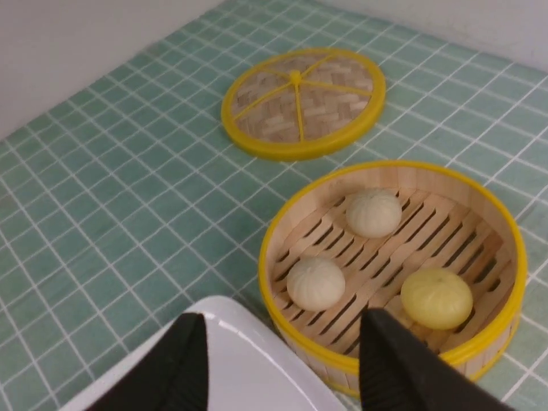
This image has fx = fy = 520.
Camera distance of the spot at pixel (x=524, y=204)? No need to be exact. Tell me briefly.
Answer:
From the lens, the spot at pixel (x=524, y=204) is about 54 cm away.
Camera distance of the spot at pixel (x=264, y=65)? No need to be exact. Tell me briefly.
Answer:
From the lens, the spot at pixel (x=264, y=65) is about 79 cm away.
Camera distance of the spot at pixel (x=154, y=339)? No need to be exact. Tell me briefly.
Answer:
From the lens, the spot at pixel (x=154, y=339) is about 50 cm away.
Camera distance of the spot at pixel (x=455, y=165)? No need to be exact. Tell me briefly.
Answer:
From the lens, the spot at pixel (x=455, y=165) is about 60 cm away.
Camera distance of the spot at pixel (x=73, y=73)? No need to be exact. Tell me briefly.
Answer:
From the lens, the spot at pixel (x=73, y=73) is about 91 cm away.
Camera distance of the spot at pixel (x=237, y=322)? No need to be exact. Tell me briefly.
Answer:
From the lens, the spot at pixel (x=237, y=322) is about 49 cm away.
